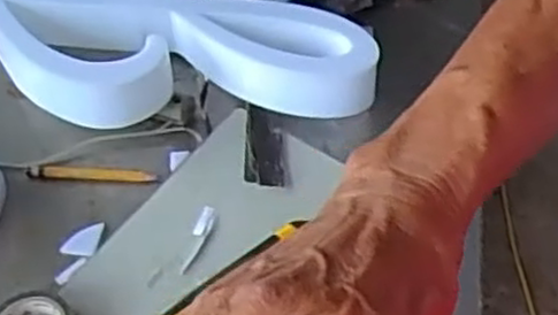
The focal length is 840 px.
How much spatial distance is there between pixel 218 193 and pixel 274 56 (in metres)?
0.109

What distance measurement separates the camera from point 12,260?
592mm

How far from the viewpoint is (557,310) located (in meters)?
1.380

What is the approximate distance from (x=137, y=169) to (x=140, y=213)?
0.146ft

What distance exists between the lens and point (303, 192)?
2.006 feet

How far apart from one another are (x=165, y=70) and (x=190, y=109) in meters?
0.040

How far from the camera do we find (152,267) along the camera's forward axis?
1.888 ft

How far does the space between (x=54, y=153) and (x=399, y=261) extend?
42.4 centimetres

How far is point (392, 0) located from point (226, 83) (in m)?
0.183

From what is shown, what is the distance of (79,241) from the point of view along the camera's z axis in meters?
0.595

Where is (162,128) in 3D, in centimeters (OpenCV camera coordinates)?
(-9.0, -2.3, 64.8)

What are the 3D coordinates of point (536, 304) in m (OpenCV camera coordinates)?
(0.427, 0.243, 1.381)

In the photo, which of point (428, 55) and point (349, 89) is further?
point (428, 55)

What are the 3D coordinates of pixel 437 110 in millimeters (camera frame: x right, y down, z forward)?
(64, -19, 334)

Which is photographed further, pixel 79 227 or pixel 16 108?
pixel 16 108

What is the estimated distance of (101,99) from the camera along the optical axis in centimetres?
59.4

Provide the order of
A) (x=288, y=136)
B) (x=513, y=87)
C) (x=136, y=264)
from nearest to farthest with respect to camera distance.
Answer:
1. (x=513, y=87)
2. (x=136, y=264)
3. (x=288, y=136)

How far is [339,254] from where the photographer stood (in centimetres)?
27.1

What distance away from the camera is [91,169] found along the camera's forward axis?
0.628 m

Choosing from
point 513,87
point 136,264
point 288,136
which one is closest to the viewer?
point 513,87

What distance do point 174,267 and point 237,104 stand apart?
15.0 cm

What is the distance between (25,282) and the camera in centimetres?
58.2

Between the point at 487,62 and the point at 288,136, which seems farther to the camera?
the point at 288,136
